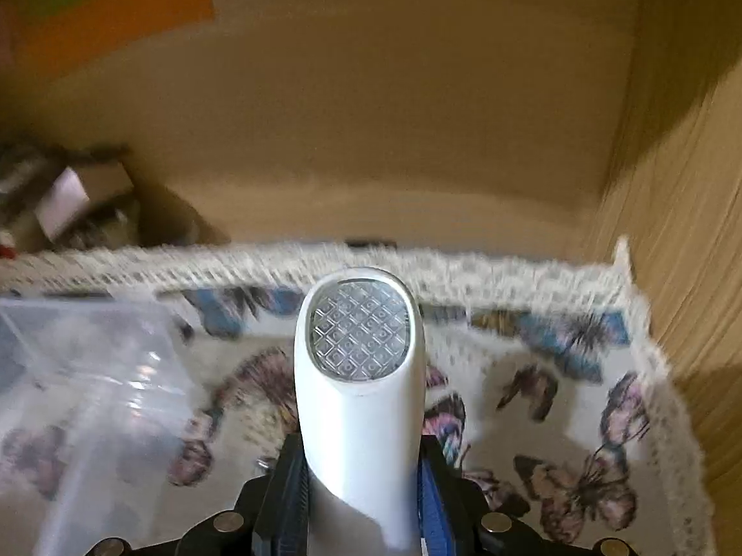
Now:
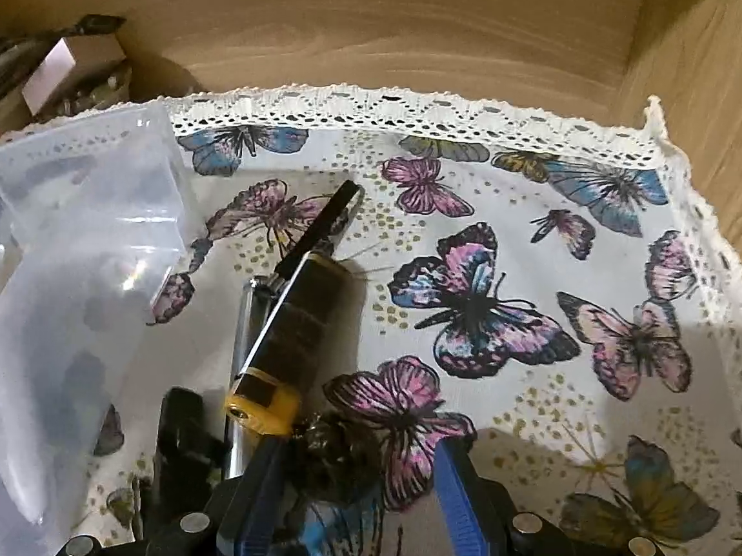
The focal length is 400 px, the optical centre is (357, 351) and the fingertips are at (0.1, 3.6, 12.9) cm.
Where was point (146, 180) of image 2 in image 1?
[152, 347]
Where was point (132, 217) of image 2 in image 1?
[144, 380]
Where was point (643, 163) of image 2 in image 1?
[609, 305]
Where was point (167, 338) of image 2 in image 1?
[191, 499]
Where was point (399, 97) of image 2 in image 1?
[384, 257]
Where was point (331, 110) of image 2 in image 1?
[323, 271]
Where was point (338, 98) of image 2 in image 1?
[329, 258]
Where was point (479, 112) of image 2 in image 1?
[458, 270]
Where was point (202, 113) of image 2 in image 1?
[207, 267]
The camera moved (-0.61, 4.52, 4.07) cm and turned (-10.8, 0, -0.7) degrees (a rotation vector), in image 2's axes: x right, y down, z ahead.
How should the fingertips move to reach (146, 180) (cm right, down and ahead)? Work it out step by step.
Same point in image 1: (152, 347)
Lens distortion: too large to triangulate
Depth ~ 15.2 cm
Right of the camera ~ -9.7 cm
Down from the camera ~ -7.8 cm
From the fingertips = (right, down, depth) - fingertips = (-9.7, -7.8, 15.2) - (0.1, 3.6, 12.9) = (-9.8, -11.4, 2.3) cm
Between the fingers? no
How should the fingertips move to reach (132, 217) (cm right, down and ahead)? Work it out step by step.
Same point in image 1: (144, 380)
Lens distortion: too large to triangulate
Depth ~ 18.2 cm
Right of the camera ~ -12.1 cm
Down from the camera ~ -7.3 cm
From the fingertips = (right, down, depth) - fingertips = (-12.1, -7.3, 18.2) - (0.1, 3.6, 12.9) = (-12.2, -10.9, 5.3) cm
Between the fingers? no
